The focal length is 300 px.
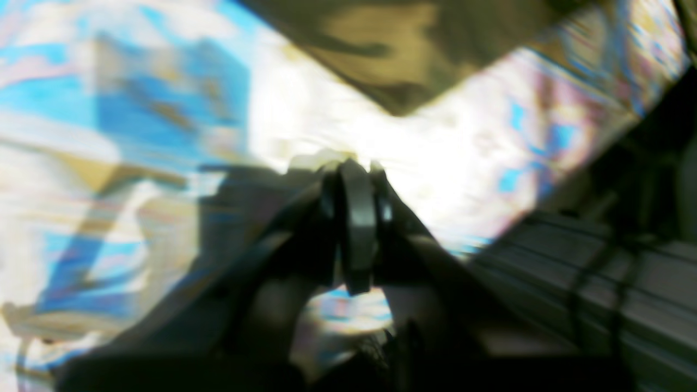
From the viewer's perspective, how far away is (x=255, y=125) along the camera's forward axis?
107 millimetres

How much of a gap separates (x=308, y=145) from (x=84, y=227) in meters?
0.08

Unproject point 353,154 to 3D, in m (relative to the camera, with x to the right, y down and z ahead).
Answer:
(-0.001, -0.018, 0.121)

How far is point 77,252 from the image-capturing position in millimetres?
95

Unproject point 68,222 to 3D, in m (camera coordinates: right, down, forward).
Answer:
(-0.091, 0.007, 0.093)

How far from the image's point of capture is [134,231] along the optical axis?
0.10 metres

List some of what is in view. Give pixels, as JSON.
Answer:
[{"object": "shirt", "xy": [392, 48]}]

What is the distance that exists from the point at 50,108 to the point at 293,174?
0.07 m

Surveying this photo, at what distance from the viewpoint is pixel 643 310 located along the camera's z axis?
0.15m

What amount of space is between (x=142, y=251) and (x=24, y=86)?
2.29 inches

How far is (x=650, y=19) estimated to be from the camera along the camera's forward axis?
0.563 ft

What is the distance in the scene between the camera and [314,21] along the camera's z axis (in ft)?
0.35

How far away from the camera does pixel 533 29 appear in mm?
144

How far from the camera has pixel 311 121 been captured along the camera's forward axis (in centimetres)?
11.4

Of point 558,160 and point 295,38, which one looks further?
point 558,160

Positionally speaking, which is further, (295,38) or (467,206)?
(467,206)

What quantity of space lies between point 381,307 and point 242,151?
0.299 ft
